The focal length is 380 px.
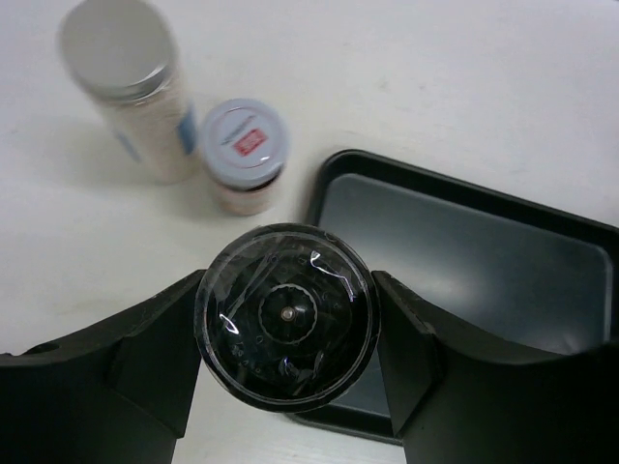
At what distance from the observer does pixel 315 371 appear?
4.88 inches

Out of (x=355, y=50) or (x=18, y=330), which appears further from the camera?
(x=355, y=50)

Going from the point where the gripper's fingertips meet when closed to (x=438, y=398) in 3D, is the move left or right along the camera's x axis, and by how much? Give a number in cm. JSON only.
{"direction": "right", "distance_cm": 3.2}

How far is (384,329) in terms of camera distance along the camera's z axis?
0.401 feet

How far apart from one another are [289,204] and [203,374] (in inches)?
6.51

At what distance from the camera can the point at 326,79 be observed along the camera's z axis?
381 millimetres

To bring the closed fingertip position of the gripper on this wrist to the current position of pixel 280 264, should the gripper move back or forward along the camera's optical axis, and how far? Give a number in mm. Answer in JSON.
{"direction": "back", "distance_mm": 23}

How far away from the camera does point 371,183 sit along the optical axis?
0.37 meters

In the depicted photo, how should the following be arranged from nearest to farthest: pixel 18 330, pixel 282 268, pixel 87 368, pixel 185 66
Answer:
1. pixel 87 368
2. pixel 282 268
3. pixel 18 330
4. pixel 185 66

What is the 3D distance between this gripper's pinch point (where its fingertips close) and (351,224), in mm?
214

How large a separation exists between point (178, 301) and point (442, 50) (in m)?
0.42

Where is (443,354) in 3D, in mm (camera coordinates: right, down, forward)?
(27, 22, 72)

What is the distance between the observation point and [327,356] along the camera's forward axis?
125 mm

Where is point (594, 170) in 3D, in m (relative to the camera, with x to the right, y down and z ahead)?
(0.322, -0.074, 0.411)

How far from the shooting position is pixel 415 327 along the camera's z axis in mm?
88

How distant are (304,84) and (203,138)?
6.55 inches

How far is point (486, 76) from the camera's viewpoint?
1.353ft

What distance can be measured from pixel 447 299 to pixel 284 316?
275 mm

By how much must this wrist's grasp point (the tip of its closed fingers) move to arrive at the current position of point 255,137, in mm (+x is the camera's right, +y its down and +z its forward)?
(-27, -85, 108)

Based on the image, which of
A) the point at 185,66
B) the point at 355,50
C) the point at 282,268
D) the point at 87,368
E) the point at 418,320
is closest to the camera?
the point at 87,368

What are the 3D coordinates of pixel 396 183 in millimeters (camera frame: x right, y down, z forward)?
(91, -53, 366)

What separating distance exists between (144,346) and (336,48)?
0.38 m

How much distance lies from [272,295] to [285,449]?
0.24 m

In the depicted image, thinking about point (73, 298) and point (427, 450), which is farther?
point (73, 298)

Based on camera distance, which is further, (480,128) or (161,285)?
(480,128)

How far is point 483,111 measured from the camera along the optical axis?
403 mm

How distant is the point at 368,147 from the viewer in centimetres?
37.4
